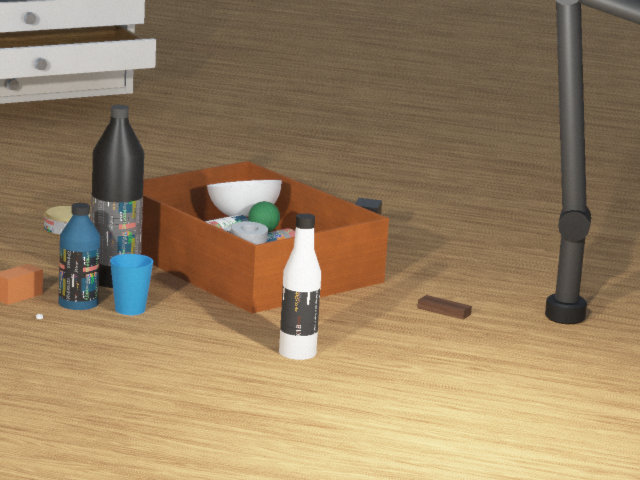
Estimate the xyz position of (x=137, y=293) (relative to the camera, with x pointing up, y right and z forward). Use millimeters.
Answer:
(-89, -303, 3442)

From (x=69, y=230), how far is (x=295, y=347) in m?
0.44

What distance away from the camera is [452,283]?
12.140ft

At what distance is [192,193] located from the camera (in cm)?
385.6

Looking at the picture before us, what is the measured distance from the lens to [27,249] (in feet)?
12.27

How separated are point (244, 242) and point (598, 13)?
2747 millimetres

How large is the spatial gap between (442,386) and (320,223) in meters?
0.63

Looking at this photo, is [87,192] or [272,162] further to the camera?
[272,162]

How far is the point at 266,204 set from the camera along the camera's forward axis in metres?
3.69

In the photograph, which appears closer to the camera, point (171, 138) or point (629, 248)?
point (629, 248)

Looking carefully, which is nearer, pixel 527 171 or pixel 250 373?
pixel 250 373

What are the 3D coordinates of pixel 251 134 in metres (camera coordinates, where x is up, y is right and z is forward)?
(0.231, -0.150, 4.549)

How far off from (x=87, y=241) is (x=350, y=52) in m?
2.02

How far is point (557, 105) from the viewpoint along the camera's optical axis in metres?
4.95

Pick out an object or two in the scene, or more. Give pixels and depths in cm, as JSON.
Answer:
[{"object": "bottle", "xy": [79, 261], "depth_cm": 343.7}, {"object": "bowl", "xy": [243, 195], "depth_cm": 373.1}]

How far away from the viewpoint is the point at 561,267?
3524mm

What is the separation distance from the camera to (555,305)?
353.0cm

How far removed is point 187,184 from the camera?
384.2cm
